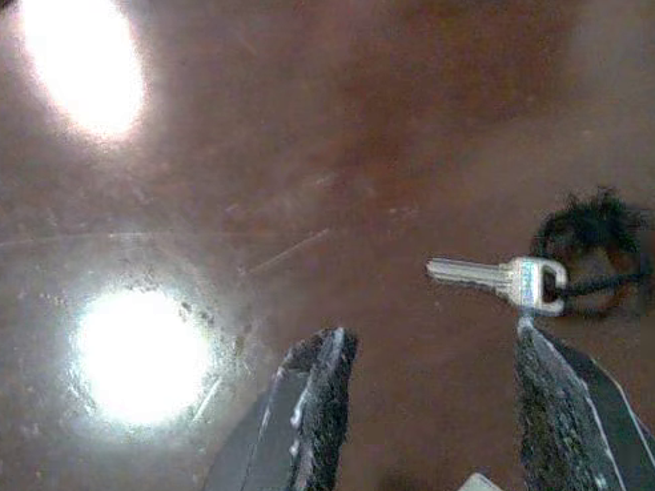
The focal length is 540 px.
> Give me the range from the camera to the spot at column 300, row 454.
Approx. 7.3 centimetres.
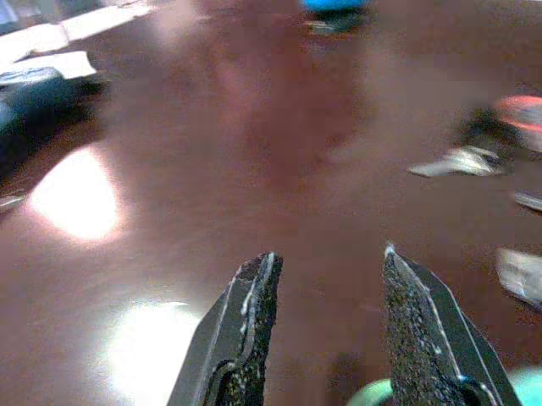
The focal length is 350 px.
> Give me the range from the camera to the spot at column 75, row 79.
Approx. 32.6 centimetres.
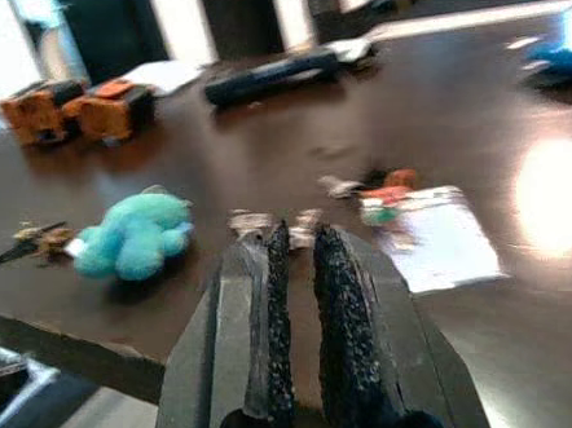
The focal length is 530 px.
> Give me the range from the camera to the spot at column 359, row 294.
Approx. 8.7 centimetres.
